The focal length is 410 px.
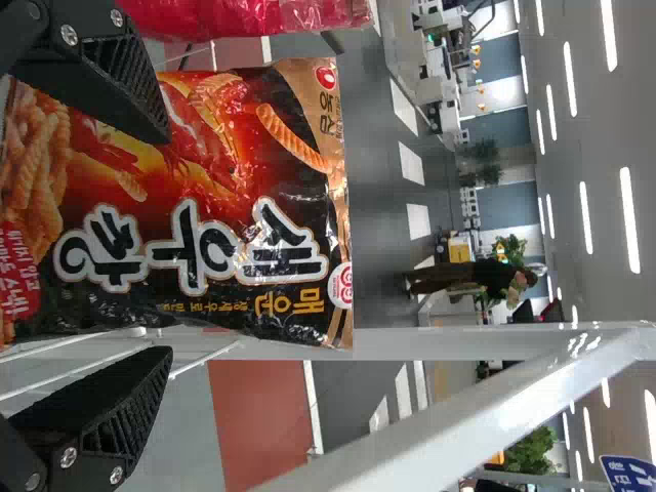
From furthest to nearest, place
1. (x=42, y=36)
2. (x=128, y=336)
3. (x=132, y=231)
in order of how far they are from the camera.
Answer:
1. (x=128, y=336)
2. (x=132, y=231)
3. (x=42, y=36)

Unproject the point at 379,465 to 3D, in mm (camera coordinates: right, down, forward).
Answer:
(11, 52, 94)

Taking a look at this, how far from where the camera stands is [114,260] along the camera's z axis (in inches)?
7.79

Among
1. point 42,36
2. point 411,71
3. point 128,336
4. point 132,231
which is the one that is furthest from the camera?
point 411,71

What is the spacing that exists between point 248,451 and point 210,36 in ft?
7.24

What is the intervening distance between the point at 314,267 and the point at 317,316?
0.03m

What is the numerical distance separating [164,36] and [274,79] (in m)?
0.07

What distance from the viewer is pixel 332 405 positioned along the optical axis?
2868 mm

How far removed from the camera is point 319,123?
0.736 ft

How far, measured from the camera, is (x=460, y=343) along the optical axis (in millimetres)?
218

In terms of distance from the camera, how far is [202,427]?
1.82 m

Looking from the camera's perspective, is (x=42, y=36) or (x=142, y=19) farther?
(x=142, y=19)

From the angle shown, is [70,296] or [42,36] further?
[70,296]

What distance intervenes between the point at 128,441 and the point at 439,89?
784.5 centimetres

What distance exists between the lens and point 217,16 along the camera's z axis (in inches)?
8.41

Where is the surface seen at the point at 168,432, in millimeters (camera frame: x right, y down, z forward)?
(-674, 777, 1648)

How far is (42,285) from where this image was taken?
0.20 m

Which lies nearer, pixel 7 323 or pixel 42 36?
pixel 42 36

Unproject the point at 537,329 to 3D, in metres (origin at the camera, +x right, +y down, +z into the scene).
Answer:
(0.105, 0.044, 0.206)

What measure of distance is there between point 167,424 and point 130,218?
1743 mm

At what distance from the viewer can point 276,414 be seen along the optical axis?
2.30m

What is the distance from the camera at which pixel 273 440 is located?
7.363 feet

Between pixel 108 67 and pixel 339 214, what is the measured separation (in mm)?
132
